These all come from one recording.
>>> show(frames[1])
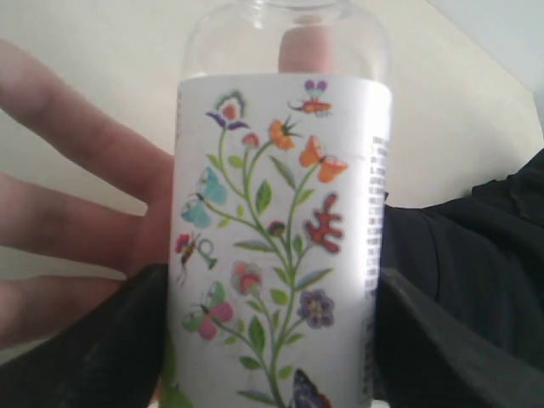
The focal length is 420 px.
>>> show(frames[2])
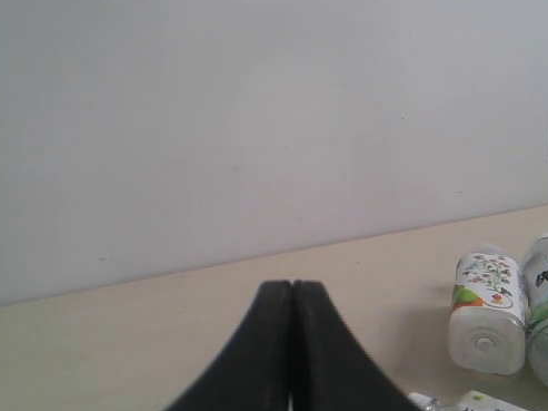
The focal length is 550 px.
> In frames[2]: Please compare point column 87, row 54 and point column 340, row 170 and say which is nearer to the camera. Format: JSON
{"value": "point column 87, row 54"}
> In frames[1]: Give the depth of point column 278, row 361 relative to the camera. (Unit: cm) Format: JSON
{"value_cm": 8.9}
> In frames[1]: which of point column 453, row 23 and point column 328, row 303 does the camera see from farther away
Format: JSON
{"value": "point column 453, row 23"}
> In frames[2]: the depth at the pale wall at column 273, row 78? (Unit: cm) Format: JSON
{"value_cm": 66.4}
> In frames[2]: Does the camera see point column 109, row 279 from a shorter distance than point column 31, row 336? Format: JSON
{"value": false}
